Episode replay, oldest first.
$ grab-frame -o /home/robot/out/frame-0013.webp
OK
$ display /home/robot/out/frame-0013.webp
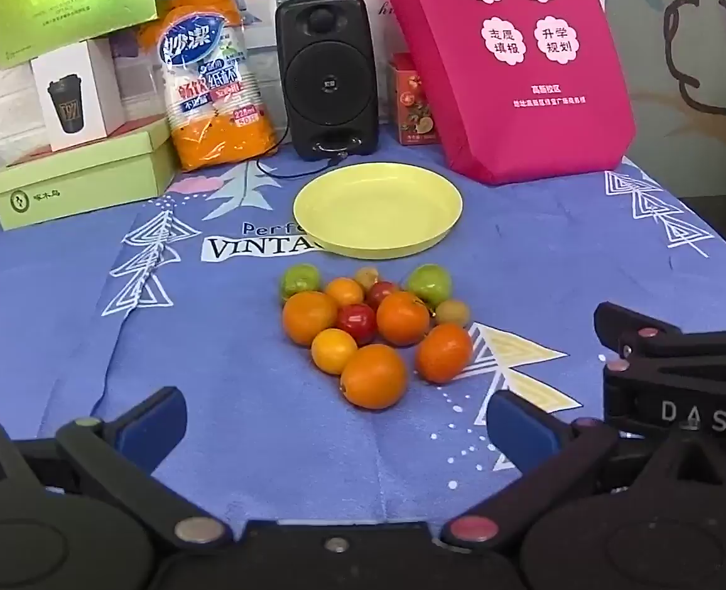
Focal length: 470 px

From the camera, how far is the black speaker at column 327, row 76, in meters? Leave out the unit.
0.573
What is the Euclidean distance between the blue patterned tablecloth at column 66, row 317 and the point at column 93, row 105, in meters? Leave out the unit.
0.330
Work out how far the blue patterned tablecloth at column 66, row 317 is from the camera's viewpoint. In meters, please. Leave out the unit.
0.396
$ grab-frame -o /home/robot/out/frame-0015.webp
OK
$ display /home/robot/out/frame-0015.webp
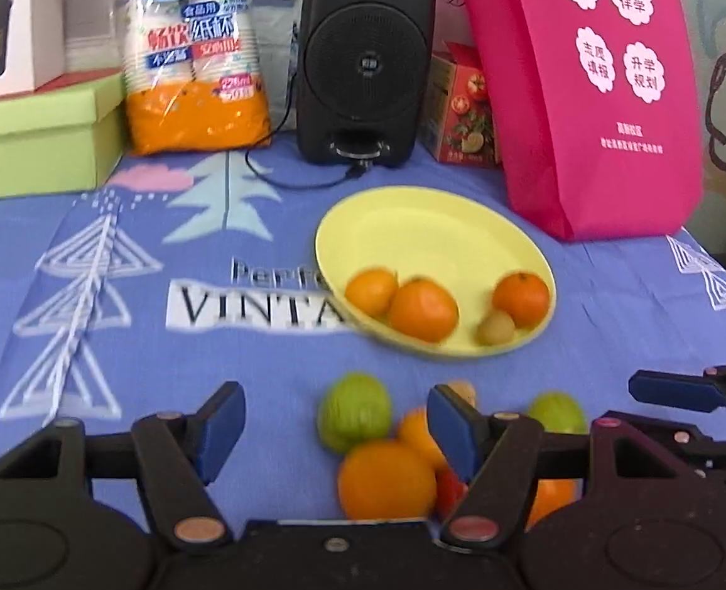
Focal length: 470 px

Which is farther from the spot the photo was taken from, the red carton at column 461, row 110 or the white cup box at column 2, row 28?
red carton
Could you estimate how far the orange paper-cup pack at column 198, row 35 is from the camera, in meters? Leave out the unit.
0.383
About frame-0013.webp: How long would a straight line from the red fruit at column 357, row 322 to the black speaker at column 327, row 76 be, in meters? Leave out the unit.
0.381
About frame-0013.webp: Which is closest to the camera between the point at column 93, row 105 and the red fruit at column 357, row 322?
red fruit at column 357, row 322
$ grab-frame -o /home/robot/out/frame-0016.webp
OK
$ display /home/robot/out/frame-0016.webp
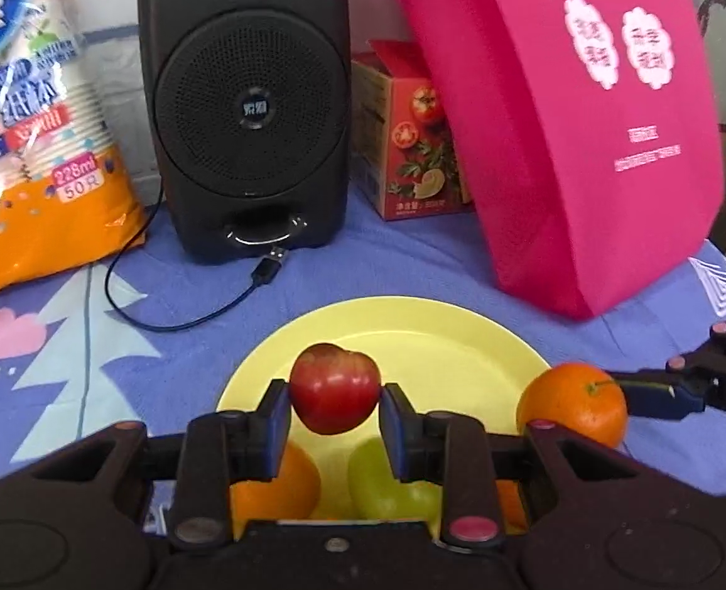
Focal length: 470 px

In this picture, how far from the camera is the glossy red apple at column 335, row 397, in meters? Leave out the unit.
0.143
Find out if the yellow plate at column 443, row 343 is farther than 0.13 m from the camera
yes
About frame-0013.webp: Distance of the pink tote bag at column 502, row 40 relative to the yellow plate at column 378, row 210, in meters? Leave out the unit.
0.296
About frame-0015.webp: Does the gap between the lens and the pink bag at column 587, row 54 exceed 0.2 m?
yes
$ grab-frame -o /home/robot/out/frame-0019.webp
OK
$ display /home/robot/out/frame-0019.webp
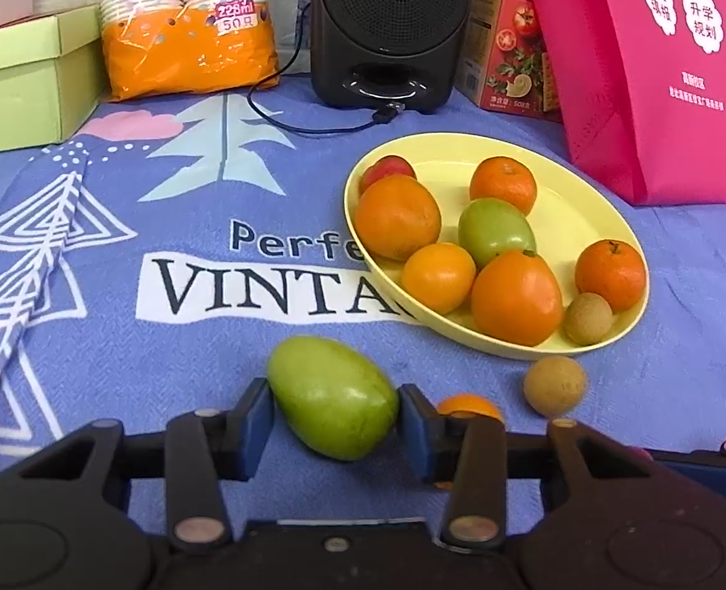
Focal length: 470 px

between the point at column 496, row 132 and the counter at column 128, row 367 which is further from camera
point at column 496, row 132
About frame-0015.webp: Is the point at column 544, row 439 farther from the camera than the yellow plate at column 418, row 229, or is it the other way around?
yellow plate at column 418, row 229
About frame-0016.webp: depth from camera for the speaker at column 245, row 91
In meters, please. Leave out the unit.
0.247
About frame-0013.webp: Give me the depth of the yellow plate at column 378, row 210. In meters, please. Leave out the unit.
0.526
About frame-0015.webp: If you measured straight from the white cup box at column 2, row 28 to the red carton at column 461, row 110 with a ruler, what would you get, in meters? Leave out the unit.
0.472
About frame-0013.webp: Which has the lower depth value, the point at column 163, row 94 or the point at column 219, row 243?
point at column 219, row 243
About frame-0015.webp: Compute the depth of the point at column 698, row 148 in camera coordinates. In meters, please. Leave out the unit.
0.469
